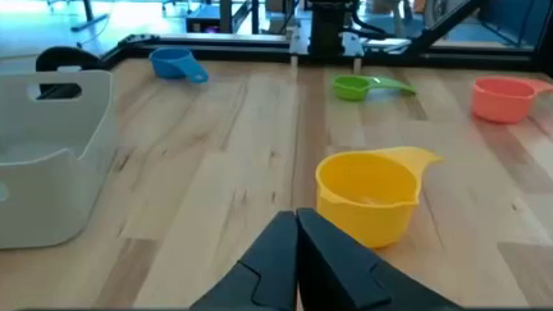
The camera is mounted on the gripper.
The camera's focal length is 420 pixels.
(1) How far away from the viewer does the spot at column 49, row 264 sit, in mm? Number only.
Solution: 299
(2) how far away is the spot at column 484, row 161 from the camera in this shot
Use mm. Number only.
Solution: 449
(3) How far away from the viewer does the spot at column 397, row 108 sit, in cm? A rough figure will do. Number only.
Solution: 57
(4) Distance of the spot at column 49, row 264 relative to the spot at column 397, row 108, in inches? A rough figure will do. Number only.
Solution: 18
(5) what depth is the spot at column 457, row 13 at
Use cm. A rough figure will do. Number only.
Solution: 66
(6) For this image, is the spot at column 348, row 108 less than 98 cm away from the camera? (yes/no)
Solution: Yes.
